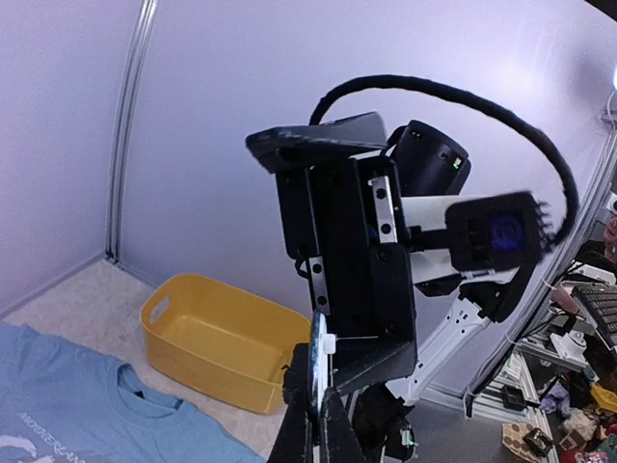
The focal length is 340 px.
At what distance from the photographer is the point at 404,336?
0.561 ft

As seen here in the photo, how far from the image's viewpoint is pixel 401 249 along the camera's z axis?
17.3 cm

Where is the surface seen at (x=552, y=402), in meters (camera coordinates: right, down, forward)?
(1.886, 1.323, 1.936)

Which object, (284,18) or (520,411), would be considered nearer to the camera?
(284,18)

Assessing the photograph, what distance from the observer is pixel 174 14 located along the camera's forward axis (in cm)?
61.6

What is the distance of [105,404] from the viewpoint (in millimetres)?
454

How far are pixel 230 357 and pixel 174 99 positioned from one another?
573 mm

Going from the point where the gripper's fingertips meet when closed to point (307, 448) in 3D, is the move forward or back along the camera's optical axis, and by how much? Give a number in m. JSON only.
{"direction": "back", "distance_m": 0.029}

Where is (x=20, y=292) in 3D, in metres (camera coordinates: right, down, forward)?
(-0.642, 0.135, 0.558)

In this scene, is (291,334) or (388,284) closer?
(388,284)

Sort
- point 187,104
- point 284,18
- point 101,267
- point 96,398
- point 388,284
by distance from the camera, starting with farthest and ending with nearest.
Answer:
point 101,267 > point 187,104 > point 284,18 > point 96,398 > point 388,284

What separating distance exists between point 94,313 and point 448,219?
2.425ft

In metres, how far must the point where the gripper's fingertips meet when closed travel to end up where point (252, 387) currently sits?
0.48

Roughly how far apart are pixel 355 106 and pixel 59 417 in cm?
76.0

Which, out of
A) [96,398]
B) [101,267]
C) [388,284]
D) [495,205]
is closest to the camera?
[495,205]

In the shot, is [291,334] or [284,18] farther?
[291,334]

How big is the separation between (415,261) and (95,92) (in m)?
0.75

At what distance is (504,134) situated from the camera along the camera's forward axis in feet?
1.79

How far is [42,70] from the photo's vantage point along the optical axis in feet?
1.46

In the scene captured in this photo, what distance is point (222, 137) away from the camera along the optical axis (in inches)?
27.04

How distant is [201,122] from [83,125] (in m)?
0.28

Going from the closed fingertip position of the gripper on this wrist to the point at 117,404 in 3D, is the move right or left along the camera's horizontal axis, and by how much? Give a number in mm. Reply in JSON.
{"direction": "left", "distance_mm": 328}

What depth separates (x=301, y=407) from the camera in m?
0.08

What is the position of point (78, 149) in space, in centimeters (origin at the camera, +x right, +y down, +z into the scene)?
(-51.5, -18.2, 62.4)

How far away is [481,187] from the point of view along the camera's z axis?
59.1 cm

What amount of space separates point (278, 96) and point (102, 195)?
516mm

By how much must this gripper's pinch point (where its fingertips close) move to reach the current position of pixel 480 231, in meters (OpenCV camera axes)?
(0.082, -0.051, 0.057)
